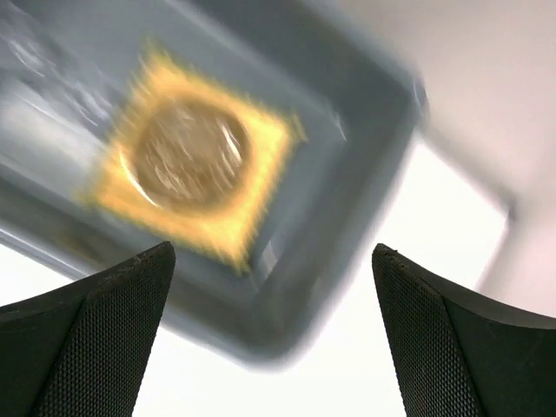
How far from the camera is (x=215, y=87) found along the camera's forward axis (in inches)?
17.63

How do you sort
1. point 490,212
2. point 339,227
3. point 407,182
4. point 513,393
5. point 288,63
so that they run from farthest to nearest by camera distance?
1. point 490,212
2. point 407,182
3. point 288,63
4. point 339,227
5. point 513,393

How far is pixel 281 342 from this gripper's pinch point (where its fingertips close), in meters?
0.23

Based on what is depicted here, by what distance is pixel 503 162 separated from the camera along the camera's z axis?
558mm

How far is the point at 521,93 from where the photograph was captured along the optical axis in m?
0.41

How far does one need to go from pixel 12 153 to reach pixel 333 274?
15.47 inches

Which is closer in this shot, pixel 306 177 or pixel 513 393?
pixel 513 393

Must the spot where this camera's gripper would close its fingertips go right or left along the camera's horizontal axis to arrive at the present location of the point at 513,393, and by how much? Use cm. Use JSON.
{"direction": "right", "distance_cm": 4.7}

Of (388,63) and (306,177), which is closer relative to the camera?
(388,63)

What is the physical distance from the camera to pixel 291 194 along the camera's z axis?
48.1cm

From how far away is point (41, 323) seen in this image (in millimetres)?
69

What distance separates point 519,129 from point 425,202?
16.7 centimetres

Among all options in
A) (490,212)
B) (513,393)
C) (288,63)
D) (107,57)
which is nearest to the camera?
(513,393)

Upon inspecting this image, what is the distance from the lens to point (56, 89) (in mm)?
405

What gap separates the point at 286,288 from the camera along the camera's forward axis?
38.9 centimetres

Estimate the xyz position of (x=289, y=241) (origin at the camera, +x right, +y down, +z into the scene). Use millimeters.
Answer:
(5, 47, 451)

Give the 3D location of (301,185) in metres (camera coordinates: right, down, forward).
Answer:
(0.022, -0.029, 0.484)

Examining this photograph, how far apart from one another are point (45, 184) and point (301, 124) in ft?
1.09

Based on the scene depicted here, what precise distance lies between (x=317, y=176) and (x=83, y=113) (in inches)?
12.12

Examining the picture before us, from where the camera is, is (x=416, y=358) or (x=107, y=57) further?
(x=107, y=57)

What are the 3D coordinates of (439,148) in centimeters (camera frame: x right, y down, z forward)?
(25.7, -9.6, 56.8)

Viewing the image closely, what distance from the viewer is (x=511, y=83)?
16.16 inches

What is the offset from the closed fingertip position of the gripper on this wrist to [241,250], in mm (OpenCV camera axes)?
(-53, 41, 309)

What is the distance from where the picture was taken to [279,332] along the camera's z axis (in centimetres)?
34.6

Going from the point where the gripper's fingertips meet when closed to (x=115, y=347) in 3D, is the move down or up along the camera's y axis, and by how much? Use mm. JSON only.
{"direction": "down", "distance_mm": 22}

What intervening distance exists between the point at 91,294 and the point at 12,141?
16.48 inches

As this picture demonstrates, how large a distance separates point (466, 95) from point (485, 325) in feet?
1.59
